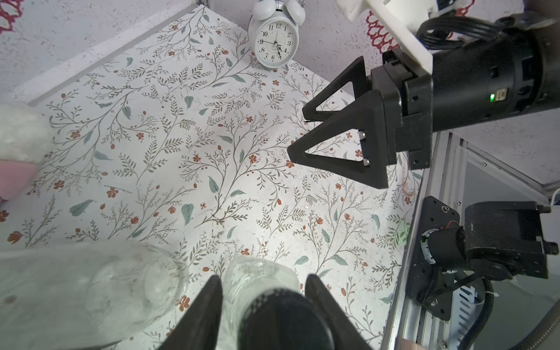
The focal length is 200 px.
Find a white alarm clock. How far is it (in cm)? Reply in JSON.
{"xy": [277, 18], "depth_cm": 38.8}
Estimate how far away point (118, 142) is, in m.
0.35
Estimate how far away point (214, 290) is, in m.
0.08
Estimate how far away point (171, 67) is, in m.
0.43
